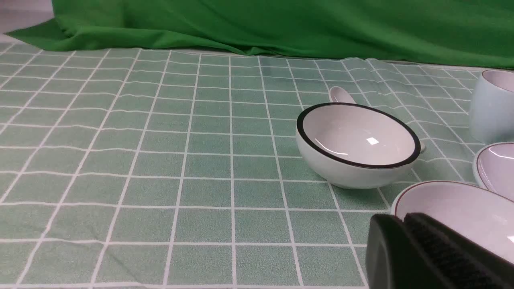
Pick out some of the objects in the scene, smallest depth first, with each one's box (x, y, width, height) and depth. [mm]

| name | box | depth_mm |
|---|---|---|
| white plate | [391, 181, 123, 83] | 305 |
| white black-rimmed bowl | [296, 103, 125, 86] | 368 |
| white plate | [473, 142, 41, 59] | 378 |
| light blue cup | [469, 70, 45, 74] | 430 |
| white spoon | [329, 86, 97, 67] | 482 |
| green cloth | [9, 0, 505, 68] | 638 |

